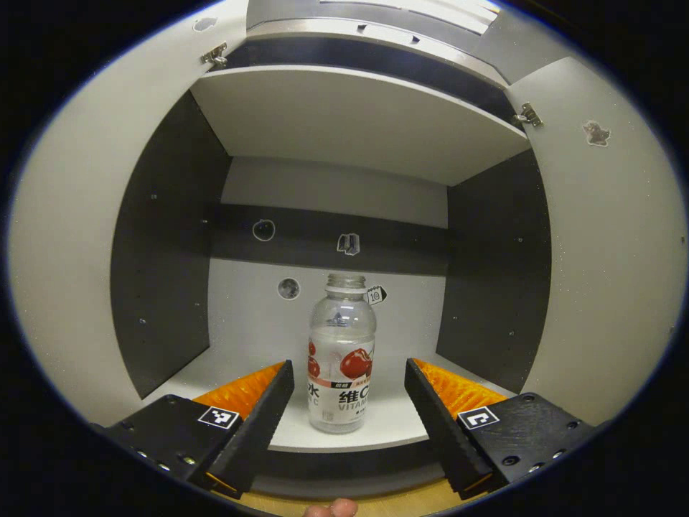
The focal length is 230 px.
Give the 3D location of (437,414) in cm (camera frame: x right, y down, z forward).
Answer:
(4.4, 8.5, 7.9)

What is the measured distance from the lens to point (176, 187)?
8.71 inches

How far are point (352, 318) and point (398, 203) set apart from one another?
13.02 inches

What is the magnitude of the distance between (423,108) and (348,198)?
0.24m

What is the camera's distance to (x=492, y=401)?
0.07 meters

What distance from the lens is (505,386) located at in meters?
0.22

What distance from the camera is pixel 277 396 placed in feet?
0.36

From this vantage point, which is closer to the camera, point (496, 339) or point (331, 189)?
point (496, 339)

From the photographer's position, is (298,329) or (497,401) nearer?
(497,401)

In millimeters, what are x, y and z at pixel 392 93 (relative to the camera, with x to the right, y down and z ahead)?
(55, -224, 203)

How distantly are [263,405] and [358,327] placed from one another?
11.0cm

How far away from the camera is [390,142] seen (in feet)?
1.06

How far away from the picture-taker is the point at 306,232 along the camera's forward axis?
1.340 ft

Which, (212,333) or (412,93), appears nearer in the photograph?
(412,93)

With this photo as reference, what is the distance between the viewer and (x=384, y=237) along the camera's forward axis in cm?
43.2

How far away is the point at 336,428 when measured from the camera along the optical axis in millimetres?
176

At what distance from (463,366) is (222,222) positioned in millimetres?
538
